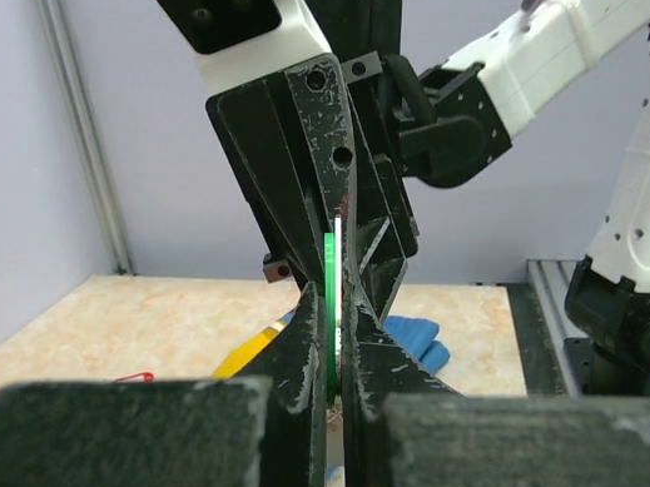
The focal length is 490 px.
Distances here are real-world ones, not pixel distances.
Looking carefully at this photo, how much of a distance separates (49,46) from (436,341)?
0.737 metres

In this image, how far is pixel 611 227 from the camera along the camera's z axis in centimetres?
40.8

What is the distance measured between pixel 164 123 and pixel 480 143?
25.47 inches

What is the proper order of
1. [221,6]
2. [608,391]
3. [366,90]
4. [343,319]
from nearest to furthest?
1. [343,319]
2. [221,6]
3. [366,90]
4. [608,391]

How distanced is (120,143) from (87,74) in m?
0.121

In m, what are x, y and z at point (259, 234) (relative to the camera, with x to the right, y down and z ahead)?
(-0.113, -0.016, 0.856)

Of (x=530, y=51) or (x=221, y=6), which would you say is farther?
(x=530, y=51)

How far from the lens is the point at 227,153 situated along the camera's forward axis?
0.203 metres

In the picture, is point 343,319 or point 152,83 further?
point 152,83

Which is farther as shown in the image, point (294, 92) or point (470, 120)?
point (470, 120)

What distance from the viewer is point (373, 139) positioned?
0.221 meters

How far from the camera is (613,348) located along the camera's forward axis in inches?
16.25

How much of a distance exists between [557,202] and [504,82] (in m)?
0.485

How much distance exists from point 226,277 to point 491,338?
0.496 m

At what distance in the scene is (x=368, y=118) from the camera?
21.8cm

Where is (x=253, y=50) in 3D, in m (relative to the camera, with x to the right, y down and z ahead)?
(-0.031, -0.084, 0.211)

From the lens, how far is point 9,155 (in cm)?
71.1

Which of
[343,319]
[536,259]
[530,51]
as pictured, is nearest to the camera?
[343,319]

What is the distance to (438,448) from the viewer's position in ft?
0.104

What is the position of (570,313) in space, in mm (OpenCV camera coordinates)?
(229, 65, 451)

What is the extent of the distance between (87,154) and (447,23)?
2.051 feet

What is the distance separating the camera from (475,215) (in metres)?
0.757

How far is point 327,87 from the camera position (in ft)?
0.621
